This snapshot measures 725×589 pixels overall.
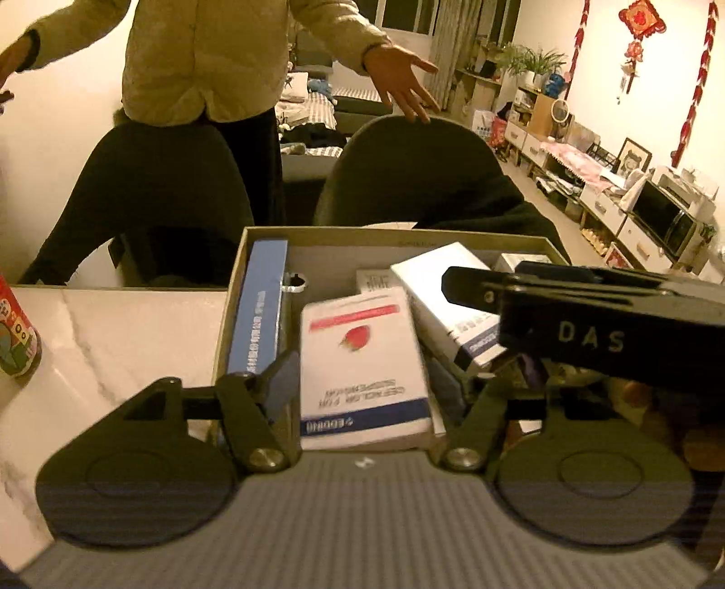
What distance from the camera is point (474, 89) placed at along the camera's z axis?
340.6 cm

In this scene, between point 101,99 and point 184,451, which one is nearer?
point 184,451

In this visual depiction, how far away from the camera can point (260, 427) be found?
71 mm

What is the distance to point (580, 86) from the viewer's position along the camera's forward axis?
2.110 metres

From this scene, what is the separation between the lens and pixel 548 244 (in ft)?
0.863

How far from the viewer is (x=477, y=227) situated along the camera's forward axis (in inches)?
25.32

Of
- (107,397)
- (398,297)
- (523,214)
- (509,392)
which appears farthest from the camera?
(523,214)

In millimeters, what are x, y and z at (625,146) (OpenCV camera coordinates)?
(1833, -938, 1698)

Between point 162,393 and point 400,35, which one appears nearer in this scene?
point 162,393

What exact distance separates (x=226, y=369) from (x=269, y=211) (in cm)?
70.7

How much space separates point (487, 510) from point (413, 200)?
0.670m

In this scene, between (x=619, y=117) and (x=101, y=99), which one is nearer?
(x=101, y=99)

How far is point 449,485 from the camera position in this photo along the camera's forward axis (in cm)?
5.0

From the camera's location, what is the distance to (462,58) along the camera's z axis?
3.752 m

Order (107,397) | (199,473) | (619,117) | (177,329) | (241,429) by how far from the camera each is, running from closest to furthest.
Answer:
(199,473) → (241,429) → (107,397) → (177,329) → (619,117)

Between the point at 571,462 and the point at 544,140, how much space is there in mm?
3020

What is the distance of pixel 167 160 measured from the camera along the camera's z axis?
518mm

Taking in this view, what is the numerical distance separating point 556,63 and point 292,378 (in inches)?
136.51

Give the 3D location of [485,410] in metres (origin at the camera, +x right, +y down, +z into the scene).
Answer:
(0.032, 0.034, 0.080)

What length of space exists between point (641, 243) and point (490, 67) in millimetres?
3096

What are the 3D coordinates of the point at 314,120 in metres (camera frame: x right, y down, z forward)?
(-0.300, -0.973, 1.881)

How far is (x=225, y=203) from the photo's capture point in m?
0.545

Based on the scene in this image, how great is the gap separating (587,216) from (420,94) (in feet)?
6.935
